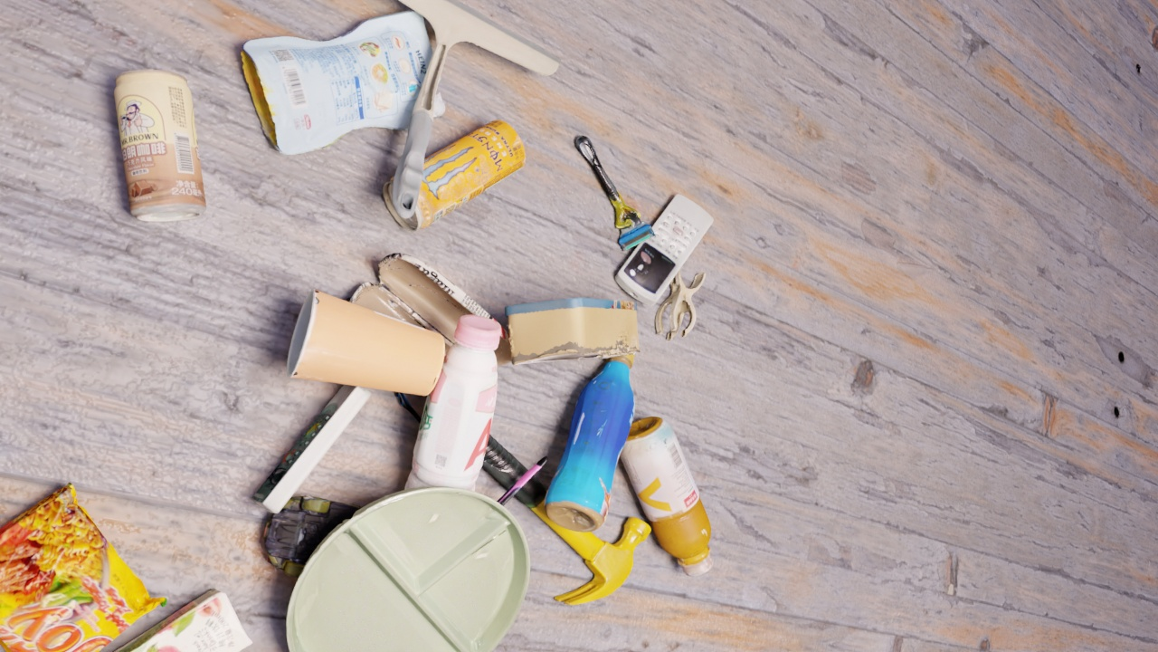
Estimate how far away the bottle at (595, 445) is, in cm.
89.2
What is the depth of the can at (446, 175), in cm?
84.0
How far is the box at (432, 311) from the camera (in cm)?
80.5
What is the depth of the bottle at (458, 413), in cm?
77.5
